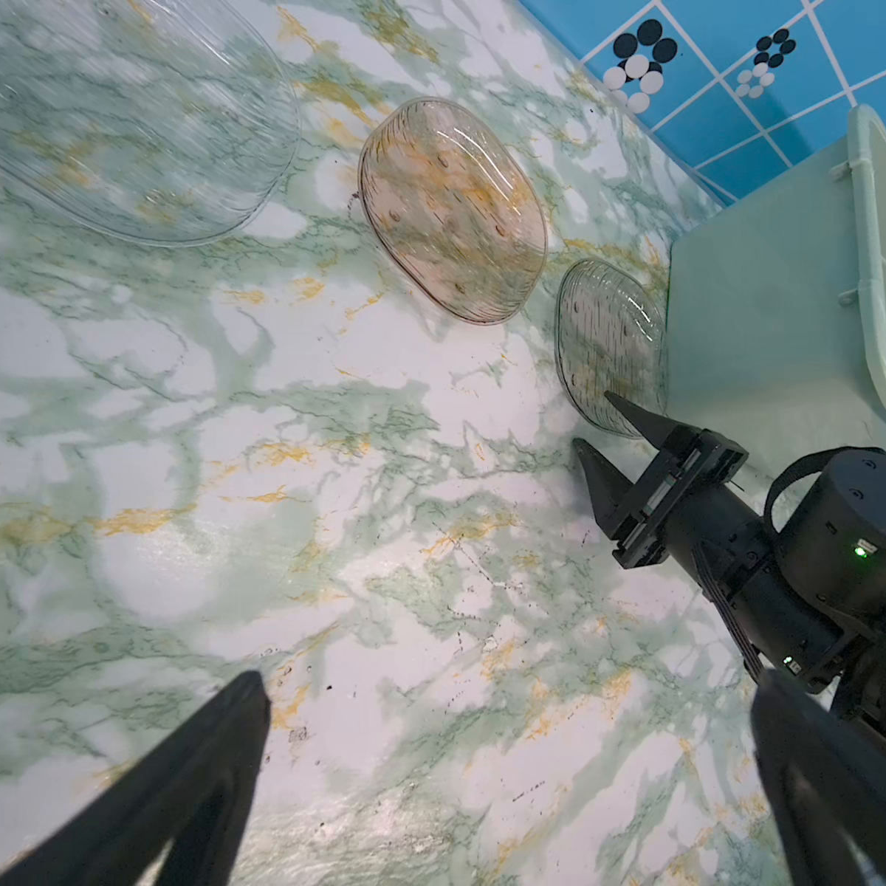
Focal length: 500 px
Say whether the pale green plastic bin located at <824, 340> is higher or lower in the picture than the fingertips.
Higher
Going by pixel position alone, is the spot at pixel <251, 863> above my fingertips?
No
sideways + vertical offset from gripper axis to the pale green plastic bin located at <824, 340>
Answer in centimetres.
Right: 24.0 cm, down: 3.1 cm
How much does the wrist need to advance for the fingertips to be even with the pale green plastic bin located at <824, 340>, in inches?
Roughly 11.4 in
